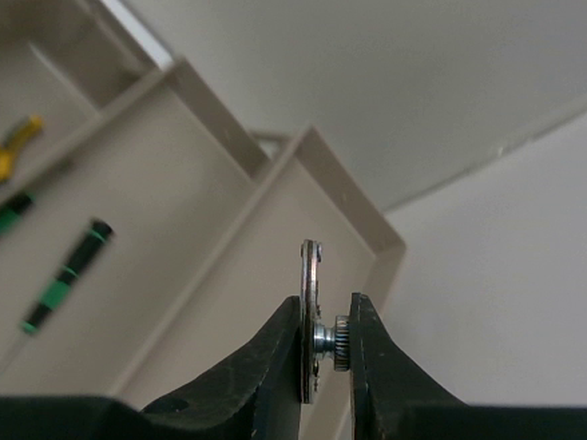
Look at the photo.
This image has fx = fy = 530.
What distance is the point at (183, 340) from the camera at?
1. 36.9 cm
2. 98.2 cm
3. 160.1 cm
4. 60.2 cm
1
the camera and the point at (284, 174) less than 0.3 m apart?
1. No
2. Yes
1
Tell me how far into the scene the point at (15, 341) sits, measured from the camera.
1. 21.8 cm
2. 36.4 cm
2
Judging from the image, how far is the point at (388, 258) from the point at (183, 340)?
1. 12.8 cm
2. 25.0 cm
2
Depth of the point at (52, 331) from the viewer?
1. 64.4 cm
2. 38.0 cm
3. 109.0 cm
2
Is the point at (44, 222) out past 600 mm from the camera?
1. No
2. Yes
1
